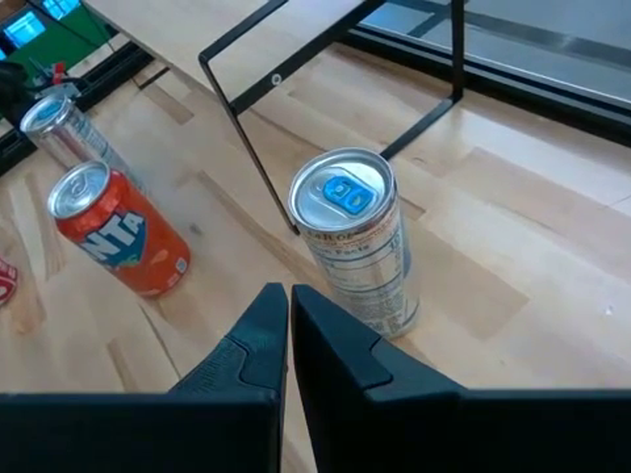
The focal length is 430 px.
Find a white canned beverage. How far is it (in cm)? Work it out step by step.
Location: (343, 192)
Opposite edges: (313, 254), (404, 234)
Size in pixels = √((404 − 313)² + (254 − 234)²) = 93 px
Real size ≈ 4.6 cm
Depth = focal length × real size ÷ size in pixels = 430 × 4.6 ÷ 93 = 21.3 cm
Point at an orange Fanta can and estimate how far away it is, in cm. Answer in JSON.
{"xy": [109, 221], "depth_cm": 31.1}
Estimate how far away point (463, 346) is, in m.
0.272
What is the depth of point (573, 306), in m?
0.260
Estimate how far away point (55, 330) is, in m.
0.418
